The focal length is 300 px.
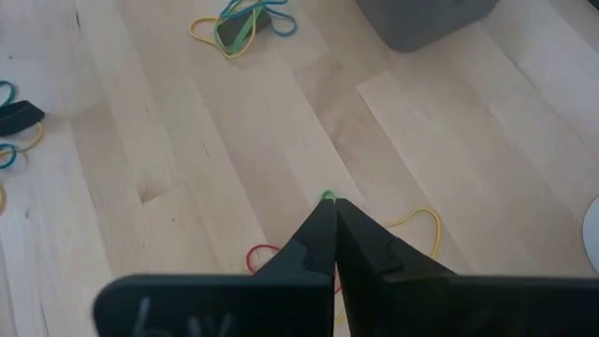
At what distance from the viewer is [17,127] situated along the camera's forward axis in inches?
12.62

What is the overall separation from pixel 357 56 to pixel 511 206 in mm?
196

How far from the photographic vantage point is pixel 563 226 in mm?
246

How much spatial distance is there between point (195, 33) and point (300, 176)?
20.5cm

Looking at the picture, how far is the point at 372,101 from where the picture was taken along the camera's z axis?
0.962 ft

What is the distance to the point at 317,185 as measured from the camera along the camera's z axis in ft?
0.91

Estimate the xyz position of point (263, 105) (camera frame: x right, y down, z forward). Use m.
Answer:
(-0.034, -0.063, 0.304)

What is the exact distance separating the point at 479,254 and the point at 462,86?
0.15m

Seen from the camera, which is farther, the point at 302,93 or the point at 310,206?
the point at 302,93

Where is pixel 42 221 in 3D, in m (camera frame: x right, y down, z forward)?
(-0.250, 0.052, 0.296)

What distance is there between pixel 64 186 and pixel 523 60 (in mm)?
468

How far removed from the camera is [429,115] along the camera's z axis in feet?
0.93

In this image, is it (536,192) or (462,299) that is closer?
(462,299)

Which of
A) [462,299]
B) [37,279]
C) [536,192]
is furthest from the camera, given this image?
[37,279]

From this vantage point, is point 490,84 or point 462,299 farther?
point 490,84

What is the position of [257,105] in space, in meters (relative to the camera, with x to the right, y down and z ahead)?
(-0.040, -0.063, 0.305)

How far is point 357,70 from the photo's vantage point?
30.4 cm

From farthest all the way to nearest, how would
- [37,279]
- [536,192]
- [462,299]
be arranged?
[37,279] → [536,192] → [462,299]

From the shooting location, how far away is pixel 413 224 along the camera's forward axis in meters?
0.26

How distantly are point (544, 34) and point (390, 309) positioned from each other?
362 millimetres

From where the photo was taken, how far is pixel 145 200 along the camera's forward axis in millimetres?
290

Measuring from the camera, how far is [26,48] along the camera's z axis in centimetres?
35.7

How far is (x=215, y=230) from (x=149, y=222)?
0.07 metres
